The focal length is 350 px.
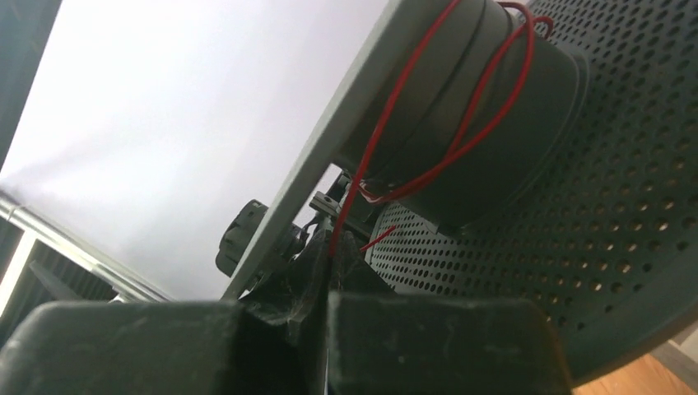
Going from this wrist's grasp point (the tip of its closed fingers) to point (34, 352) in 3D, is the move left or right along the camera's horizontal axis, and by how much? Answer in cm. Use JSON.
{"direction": "left", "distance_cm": 2.2}

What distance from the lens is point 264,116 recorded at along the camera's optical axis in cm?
62.8

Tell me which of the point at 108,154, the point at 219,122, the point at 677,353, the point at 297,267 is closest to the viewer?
the point at 297,267

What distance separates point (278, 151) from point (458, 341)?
0.627m

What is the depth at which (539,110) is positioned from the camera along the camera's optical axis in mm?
104

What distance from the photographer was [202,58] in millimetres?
618

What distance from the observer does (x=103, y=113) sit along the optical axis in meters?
0.664

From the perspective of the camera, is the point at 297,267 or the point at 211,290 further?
the point at 211,290

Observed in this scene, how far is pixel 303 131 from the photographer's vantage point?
0.626 m

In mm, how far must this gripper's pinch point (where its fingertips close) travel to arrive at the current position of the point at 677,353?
334

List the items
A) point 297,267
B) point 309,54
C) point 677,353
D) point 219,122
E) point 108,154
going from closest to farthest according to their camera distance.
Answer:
1. point 297,267
2. point 677,353
3. point 309,54
4. point 219,122
5. point 108,154

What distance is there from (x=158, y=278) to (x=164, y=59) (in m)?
0.431

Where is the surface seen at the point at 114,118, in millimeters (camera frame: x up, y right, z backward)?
(147, -437, -664)

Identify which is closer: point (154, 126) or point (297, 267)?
point (297, 267)

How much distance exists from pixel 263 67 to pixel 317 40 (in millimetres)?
103

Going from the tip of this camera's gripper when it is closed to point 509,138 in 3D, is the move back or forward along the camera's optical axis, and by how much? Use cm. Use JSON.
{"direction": "back", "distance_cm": 4.3}

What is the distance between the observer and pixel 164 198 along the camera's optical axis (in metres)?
0.687

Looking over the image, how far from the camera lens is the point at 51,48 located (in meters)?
0.648

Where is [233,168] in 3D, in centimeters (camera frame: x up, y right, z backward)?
(5.1, -20.8, -65.5)

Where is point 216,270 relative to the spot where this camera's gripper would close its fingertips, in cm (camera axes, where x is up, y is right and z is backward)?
(-13.2, -25.3, -55.6)

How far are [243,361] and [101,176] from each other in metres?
0.805

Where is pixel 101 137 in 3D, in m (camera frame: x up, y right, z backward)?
(0.112, -0.471, -0.676)

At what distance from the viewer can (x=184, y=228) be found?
2.277 feet

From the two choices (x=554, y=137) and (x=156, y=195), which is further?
(x=156, y=195)

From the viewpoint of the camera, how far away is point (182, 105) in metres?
0.641

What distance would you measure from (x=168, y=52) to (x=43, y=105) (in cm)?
28.8

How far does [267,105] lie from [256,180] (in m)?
0.137
